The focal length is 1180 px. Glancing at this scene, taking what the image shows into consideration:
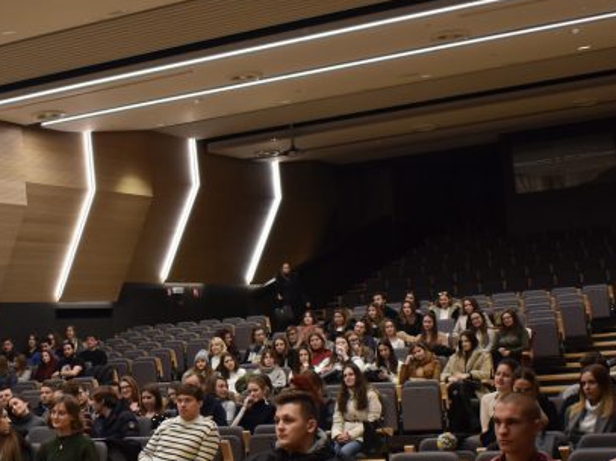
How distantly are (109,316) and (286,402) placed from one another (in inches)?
600

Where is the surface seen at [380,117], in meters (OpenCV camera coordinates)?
(1.14, -1.82, 19.45)

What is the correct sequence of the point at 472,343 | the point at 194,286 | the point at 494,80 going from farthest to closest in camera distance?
1. the point at 194,286
2. the point at 494,80
3. the point at 472,343

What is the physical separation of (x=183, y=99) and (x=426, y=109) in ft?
14.8

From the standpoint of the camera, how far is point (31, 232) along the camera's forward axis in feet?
56.3

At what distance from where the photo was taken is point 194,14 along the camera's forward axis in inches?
480

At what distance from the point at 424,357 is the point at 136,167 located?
31.9ft

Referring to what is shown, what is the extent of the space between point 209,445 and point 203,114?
11.2 m

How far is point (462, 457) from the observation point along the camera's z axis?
19.6ft

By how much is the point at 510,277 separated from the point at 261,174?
5.03 metres

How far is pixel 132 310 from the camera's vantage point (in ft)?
64.9

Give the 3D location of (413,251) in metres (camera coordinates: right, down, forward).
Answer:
(2.15, 0.45, 24.97)

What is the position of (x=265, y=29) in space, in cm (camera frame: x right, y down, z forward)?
(-49, -223, 1329)

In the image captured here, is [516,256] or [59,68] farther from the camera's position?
[516,256]

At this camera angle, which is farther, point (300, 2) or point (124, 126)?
point (124, 126)

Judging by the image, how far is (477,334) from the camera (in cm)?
1111

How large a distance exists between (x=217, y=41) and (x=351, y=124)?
6.51 m

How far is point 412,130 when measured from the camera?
2135cm

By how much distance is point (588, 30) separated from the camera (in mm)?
14646

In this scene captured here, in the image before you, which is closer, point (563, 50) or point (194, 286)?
point (563, 50)

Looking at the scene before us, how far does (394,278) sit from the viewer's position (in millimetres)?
23339

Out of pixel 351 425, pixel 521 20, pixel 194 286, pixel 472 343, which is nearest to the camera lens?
pixel 351 425

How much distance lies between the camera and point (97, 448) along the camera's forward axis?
23.6 feet
